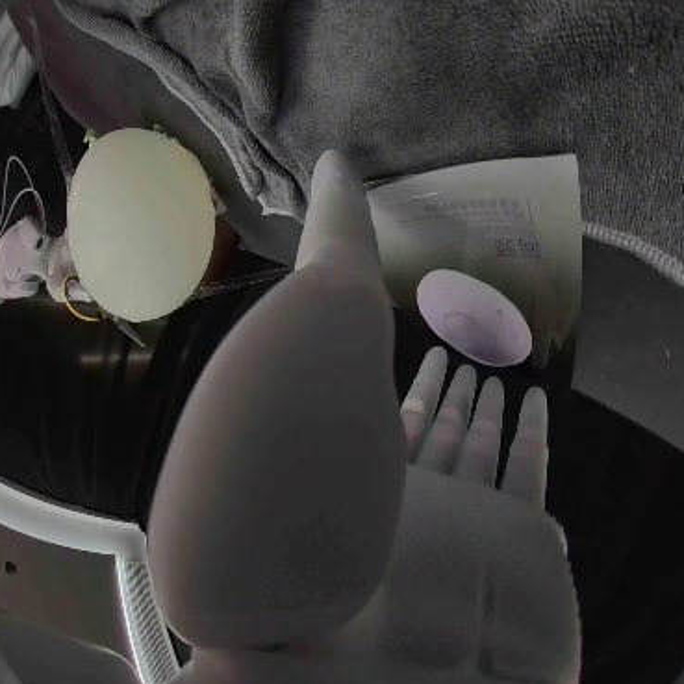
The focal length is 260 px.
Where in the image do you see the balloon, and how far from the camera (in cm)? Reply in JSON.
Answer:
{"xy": [141, 219], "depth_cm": 18.1}

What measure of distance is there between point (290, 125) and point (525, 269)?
0.137 m

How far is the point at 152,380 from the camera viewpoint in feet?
3.544

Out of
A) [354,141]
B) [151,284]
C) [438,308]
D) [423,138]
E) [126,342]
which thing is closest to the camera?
[423,138]

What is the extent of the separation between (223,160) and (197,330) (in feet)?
3.676

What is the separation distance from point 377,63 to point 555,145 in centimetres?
6.3

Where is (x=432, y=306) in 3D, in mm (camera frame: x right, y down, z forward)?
(62, -19, 165)

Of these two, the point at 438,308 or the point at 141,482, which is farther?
the point at 141,482

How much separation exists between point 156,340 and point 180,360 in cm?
15.5

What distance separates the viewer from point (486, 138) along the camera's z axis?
6.7 centimetres

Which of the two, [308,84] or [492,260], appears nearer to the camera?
[308,84]

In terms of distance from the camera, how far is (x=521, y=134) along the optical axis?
0.057 m

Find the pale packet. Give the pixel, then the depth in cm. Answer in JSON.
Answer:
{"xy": [494, 249], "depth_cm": 10.6}

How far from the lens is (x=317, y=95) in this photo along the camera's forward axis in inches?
3.58

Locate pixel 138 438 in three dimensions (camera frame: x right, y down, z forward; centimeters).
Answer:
(-108.6, 41.3, 105.5)

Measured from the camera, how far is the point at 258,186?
0.616ft

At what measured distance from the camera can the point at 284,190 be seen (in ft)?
0.567

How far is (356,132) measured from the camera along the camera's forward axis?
10.0cm

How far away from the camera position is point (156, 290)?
8.48 inches
